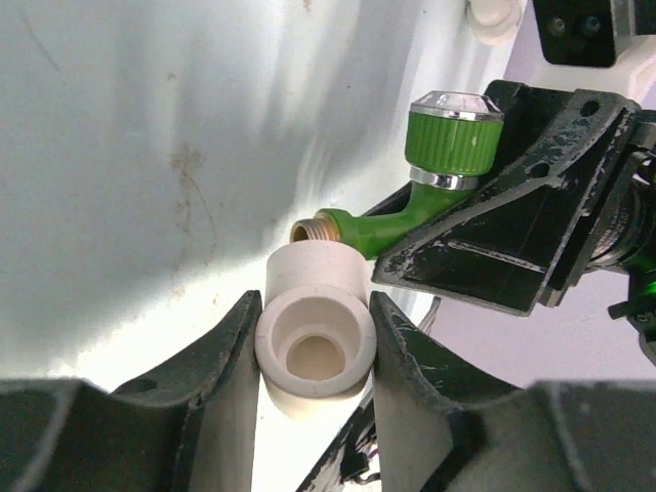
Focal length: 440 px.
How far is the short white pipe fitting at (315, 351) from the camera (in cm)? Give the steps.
Real size: about 5.3 cm
Edges: (302, 240), (323, 411)
Apparent size = sqrt((323 - 302)^2 + (411 - 240)^2) = 172 px
Depth = focal length * real size / apparent size = 440 * 5.3 / 172 = 13.6 cm
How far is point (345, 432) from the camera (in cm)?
44.1
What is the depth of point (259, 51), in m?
0.133
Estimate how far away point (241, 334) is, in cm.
10.3
